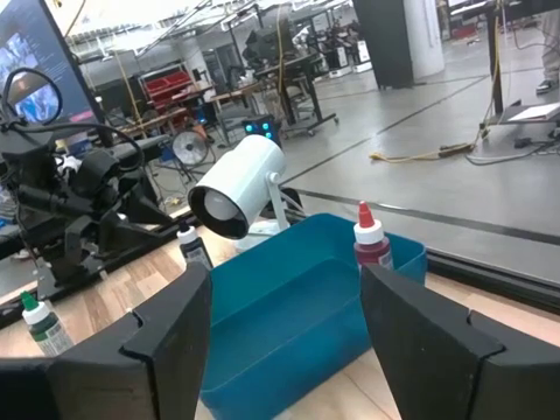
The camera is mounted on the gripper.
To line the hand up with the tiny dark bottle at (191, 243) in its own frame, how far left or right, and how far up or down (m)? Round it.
0.10 meters left and 0.17 meters down.
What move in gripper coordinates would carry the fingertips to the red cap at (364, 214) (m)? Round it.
0.10 meters right, 0.08 meters down and 0.25 meters forward.
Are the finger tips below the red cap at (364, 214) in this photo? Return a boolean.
True.
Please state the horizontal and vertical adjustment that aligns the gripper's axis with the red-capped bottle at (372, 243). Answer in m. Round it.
0.11 meters right and 0.10 meters down.
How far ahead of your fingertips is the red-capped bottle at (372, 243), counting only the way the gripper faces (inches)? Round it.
About 10 inches.
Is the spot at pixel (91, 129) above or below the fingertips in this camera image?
Above.
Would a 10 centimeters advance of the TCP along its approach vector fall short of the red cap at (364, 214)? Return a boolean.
True
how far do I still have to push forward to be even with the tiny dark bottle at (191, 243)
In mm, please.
About 392 millimeters.
